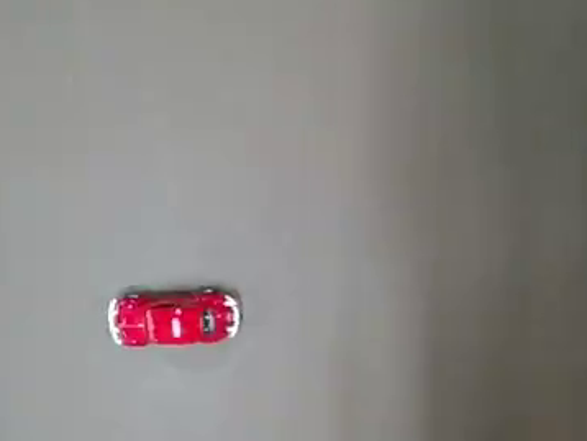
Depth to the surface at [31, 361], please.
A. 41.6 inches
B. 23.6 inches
B
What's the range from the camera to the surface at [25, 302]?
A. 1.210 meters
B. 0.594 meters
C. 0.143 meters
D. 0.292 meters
B
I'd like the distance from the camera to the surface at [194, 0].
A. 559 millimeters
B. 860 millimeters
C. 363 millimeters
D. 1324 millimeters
A
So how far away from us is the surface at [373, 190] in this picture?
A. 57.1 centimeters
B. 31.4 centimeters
A
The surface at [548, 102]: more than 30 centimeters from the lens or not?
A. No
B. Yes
B
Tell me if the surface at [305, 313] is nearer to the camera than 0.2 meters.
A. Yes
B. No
B
